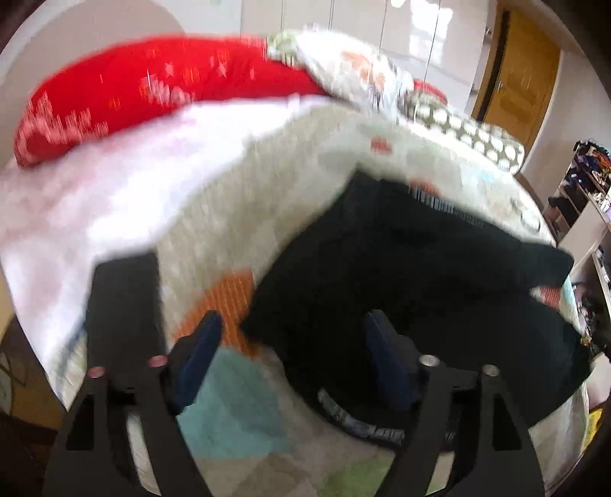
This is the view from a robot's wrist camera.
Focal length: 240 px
Check whether the distance from the camera to the patterned bedspread @ (237, 412) is below 200 millimetres. Return a boolean. -> True
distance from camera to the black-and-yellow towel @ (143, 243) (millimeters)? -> Not in this picture
